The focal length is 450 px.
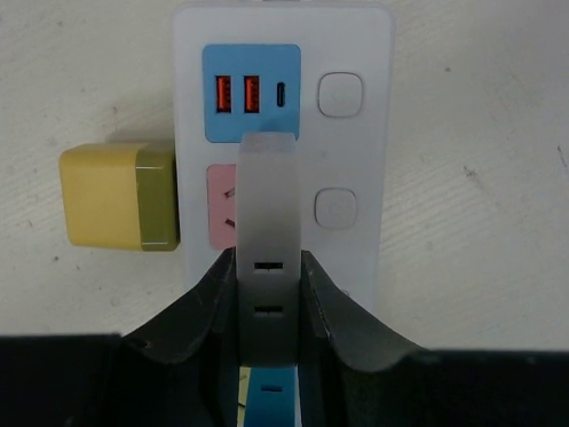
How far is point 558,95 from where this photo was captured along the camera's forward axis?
201 mm

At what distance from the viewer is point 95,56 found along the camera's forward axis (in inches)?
7.54

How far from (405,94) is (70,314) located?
192mm

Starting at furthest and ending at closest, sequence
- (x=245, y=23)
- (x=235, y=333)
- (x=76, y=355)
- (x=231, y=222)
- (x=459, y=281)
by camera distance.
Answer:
(x=459, y=281) → (x=231, y=222) → (x=245, y=23) → (x=235, y=333) → (x=76, y=355)

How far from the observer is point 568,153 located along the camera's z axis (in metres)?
0.208

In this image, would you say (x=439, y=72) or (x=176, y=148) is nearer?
(x=176, y=148)

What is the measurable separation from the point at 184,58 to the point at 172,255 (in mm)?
97

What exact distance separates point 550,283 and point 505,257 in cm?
2.8

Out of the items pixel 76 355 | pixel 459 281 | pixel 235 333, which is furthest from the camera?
pixel 459 281

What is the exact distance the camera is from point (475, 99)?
20.1 centimetres

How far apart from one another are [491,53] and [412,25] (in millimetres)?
37

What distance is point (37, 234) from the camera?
0.211 metres

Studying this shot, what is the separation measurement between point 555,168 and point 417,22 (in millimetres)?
94

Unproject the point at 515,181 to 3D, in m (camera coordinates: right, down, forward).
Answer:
(0.108, -0.015, 0.211)

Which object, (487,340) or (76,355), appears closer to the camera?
(76,355)

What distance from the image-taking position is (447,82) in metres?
0.199

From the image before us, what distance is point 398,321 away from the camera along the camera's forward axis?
22.8 cm

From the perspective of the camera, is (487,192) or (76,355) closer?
(76,355)

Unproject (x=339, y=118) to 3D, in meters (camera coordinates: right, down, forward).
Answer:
(0.020, -0.035, 0.164)

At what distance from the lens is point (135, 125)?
0.199 meters

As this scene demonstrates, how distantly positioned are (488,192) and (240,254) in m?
0.144

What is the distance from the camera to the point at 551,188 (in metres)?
0.212

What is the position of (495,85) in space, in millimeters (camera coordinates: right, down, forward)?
(93, -57, 199)
